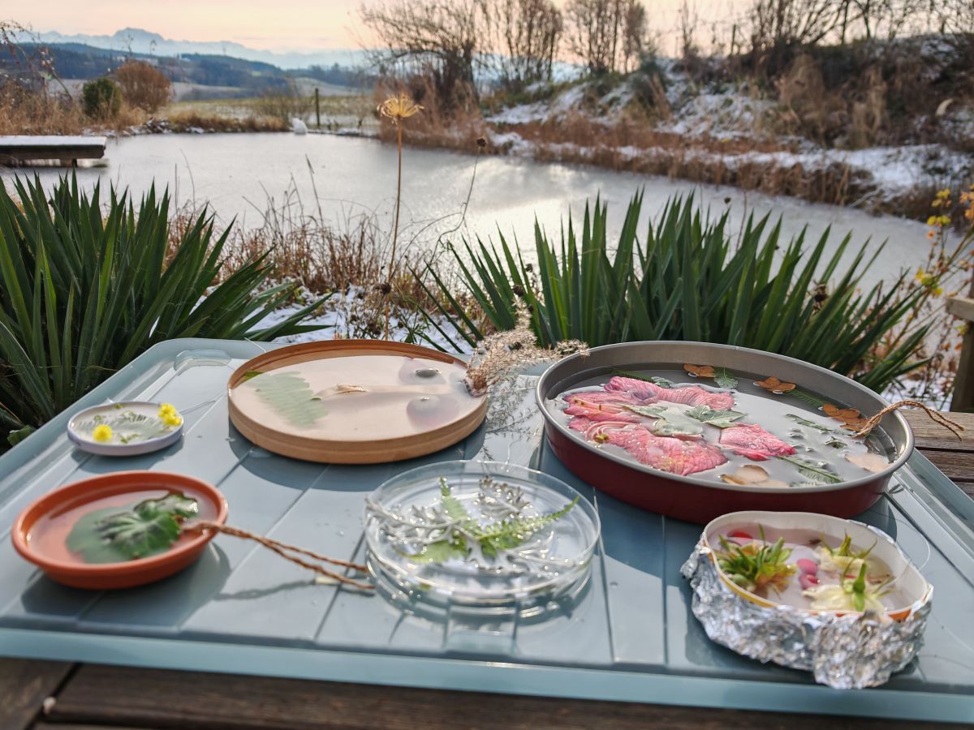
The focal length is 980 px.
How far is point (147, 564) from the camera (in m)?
0.577
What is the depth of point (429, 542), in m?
0.633
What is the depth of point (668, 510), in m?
0.692
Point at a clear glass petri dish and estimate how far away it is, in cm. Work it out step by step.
Pixel: (481, 532)
Edge pixels: (364, 522), (596, 540)
Apparent size = sqrt((596 - 364)^2 + (540 - 522)^2) = 233 px
Actual size: about 15.3 cm
Distance = focal length * actual size / apparent size = 980 * 15.3 / 233 = 64.4 cm
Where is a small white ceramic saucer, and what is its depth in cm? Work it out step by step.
Pixel: (123, 429)
Edge pixels: (67, 429), (181, 429)
Apparent size = 181 - 67 = 114 px
Actual size: about 8.9 cm
Distance = focal length * actual size / apparent size = 980 * 8.9 / 114 = 76.5 cm
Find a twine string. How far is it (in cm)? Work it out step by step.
Pixel: (287, 553)
Edge pixels: (194, 520), (373, 586)
Apparent size = sqrt((373 - 194)^2 + (586 - 520)^2) = 191 px
Actual size: about 11.9 cm
Distance = focal length * actual size / apparent size = 980 * 11.9 / 191 = 61.1 cm
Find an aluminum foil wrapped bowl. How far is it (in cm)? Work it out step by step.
Pixel: (810, 629)
Edge pixels: (682, 571), (921, 637)
Apparent size = sqrt((921 - 682)^2 + (637 - 571)^2) = 248 px
Actual size: about 14.0 cm
Distance = focal length * actual size / apparent size = 980 * 14.0 / 248 = 55.3 cm
